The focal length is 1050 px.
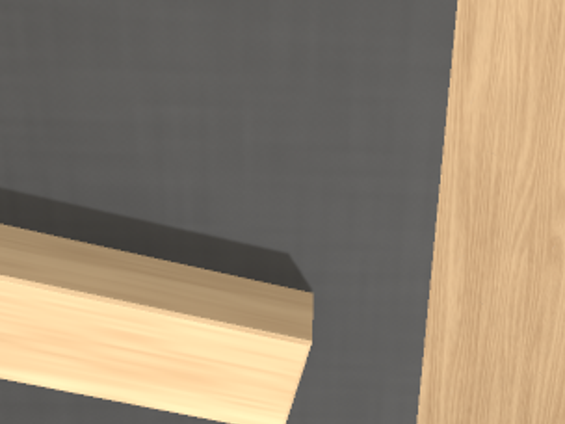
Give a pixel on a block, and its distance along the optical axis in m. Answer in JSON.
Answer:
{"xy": [116, 326], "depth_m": 0.262}

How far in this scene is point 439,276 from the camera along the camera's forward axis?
1.175 m

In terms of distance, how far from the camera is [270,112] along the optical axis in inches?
10.19

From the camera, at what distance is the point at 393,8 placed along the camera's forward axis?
24.5 cm

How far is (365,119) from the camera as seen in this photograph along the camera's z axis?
0.259 meters

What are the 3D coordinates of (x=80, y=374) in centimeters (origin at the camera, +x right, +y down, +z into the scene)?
(-5.1, 4.1, 26.9)

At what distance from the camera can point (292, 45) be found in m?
0.250

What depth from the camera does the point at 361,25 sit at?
247mm

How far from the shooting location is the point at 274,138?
10.32 inches

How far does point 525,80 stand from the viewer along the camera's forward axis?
105.8 cm
